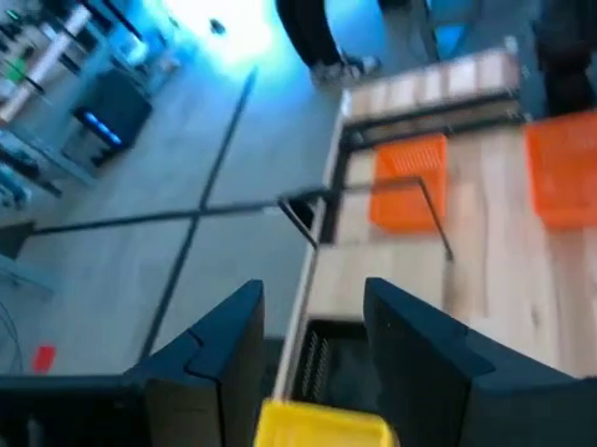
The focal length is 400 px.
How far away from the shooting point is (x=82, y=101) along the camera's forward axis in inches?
126.13

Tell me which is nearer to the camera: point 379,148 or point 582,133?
point 582,133

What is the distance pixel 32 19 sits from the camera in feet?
9.91

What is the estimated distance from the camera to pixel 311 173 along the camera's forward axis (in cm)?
212.3

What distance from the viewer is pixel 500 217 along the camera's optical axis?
0.59m

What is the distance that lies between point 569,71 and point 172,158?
2705mm

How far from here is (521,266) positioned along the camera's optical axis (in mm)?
545

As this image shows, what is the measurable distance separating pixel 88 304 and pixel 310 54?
2051 millimetres

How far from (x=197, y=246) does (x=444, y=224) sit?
1793 millimetres

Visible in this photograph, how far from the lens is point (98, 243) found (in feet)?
9.05

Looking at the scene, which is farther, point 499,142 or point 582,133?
point 499,142

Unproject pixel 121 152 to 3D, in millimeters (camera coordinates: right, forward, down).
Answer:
(-1548, 3424, -624)

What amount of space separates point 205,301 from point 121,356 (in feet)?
1.84

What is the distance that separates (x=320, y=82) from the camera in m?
2.55

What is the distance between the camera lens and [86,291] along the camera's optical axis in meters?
2.50

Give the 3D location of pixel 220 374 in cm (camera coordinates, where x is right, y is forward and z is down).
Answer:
(-1.2, 6.0, 2.3)

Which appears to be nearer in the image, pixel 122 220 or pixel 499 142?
pixel 499 142
